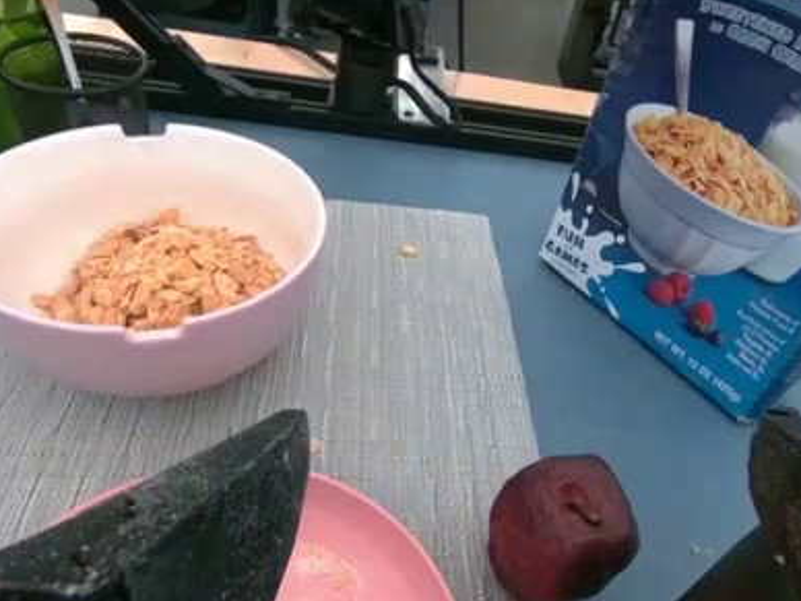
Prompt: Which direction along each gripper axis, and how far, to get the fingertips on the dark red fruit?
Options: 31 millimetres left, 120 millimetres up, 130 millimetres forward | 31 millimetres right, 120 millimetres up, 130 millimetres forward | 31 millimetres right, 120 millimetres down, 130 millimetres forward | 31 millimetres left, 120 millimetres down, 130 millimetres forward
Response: 31 millimetres right, 120 millimetres down, 130 millimetres forward

